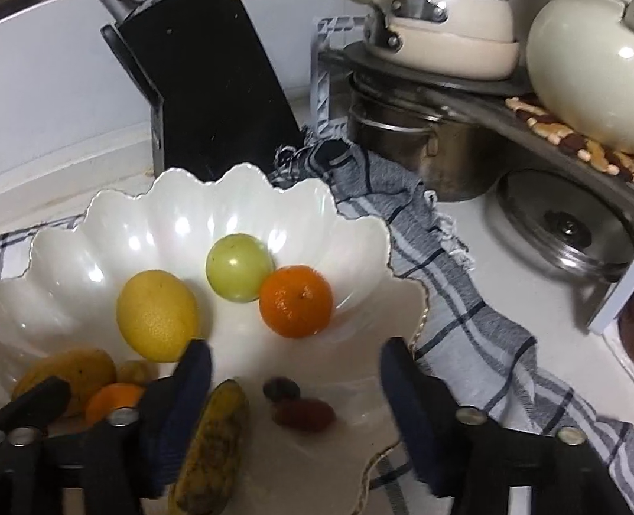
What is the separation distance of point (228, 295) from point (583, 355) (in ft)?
0.962

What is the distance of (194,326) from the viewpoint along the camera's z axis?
211mm

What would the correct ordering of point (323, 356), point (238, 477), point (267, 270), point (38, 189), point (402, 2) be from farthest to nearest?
point (38, 189) > point (402, 2) > point (267, 270) > point (323, 356) > point (238, 477)

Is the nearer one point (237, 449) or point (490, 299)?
point (237, 449)

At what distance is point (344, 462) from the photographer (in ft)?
0.505

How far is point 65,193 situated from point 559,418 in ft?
1.806

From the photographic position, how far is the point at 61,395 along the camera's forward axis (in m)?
0.115

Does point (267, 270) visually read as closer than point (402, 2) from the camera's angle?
Yes

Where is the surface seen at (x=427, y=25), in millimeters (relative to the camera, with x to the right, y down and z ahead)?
(105, -211, 274)

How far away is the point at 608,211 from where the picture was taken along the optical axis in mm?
315

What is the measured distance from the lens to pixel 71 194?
0.384 m

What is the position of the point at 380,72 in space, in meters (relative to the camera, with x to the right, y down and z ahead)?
(0.063, -0.177, 0.314)

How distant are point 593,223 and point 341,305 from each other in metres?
0.302

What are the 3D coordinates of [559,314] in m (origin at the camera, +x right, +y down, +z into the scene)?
(0.216, 0.051, 0.270)

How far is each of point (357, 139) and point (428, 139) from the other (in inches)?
3.35

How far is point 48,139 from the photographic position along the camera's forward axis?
340mm

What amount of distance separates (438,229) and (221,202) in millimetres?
198

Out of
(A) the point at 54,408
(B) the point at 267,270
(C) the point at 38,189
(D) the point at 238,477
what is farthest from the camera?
(C) the point at 38,189

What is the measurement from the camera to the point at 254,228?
28.3 centimetres

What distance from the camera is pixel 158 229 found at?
28.4cm

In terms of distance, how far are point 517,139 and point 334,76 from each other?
0.811ft

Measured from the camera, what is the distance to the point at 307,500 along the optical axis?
0.457ft

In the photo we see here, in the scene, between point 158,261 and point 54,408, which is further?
point 158,261
